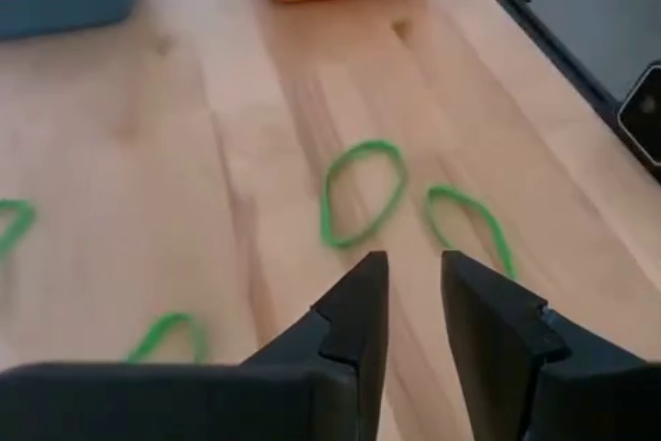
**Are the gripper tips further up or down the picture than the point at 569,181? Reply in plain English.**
The gripper tips are further down in the picture.

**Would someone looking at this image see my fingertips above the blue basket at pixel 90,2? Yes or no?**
No.

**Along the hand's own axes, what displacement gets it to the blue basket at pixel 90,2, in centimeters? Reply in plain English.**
You'd move 22 cm left, 8 cm up and 25 cm forward.

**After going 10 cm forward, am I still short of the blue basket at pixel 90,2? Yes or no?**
Yes

